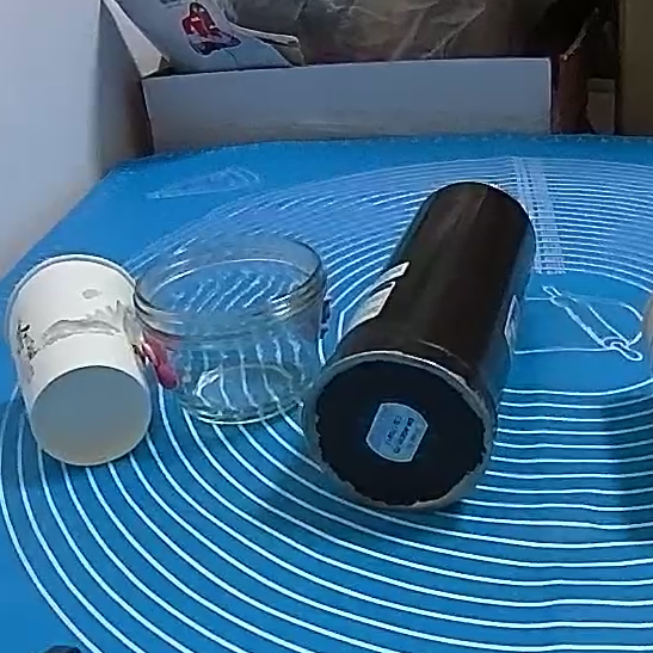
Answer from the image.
Suppose I flip the picture like a mirror. Where does the jar land relative to the white paper cup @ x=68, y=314: right or left?
Answer:
Left.
If this picture were rotated 180 degrees, would the jar end up to the right or left of the white paper cup?
Answer:
Left.
